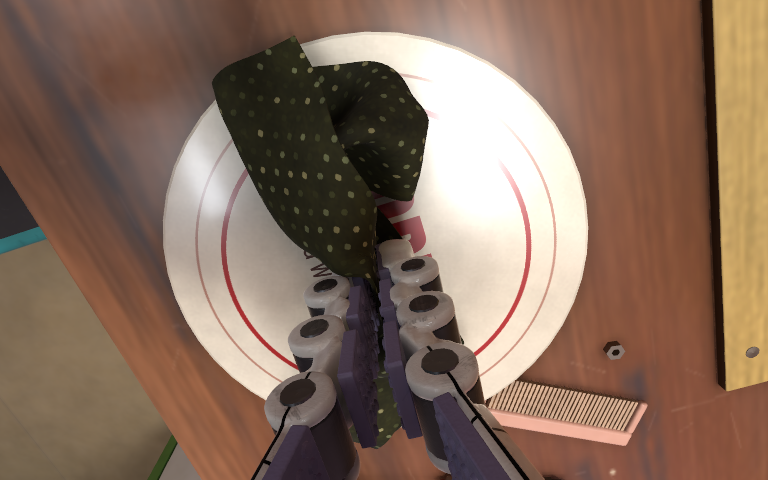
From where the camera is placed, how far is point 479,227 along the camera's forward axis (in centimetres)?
17.2

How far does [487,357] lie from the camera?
193 mm

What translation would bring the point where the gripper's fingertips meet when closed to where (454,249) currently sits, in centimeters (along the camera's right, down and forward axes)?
(3.0, -1.4, 2.6)

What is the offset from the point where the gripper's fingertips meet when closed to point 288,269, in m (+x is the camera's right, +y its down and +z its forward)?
(-0.037, -0.006, 0.028)

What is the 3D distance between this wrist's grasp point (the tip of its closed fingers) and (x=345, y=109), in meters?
0.06

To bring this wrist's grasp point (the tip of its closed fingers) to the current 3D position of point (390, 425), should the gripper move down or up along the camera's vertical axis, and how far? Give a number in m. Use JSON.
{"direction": "down", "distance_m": 0.059}

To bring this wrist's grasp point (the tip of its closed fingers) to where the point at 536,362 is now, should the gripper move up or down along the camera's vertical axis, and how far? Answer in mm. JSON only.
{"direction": "down", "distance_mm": 39}

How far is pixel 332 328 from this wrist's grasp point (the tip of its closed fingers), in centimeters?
3.9

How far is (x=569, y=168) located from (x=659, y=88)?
0.04 meters

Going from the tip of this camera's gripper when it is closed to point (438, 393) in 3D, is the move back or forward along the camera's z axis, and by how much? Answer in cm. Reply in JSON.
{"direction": "back", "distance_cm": 6.5}

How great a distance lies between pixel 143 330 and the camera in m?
0.19

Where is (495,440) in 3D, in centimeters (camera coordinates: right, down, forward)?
(1.8, 3.2, 7.0)

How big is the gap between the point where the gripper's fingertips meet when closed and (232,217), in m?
0.07

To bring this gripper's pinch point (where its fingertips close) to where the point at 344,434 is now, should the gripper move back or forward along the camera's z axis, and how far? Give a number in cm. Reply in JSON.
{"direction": "back", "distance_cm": 5.6}

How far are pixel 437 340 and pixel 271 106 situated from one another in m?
0.09

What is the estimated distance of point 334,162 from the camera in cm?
12.8

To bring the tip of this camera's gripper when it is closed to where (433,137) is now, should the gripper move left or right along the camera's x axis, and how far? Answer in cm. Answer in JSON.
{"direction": "right", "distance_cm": 2.0}

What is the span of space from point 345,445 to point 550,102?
0.14 m

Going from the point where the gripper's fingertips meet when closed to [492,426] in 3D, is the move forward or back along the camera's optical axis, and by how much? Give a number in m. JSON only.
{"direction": "back", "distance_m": 0.070}

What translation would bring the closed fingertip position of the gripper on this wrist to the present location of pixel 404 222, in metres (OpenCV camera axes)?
(0.010, -0.025, 0.022)
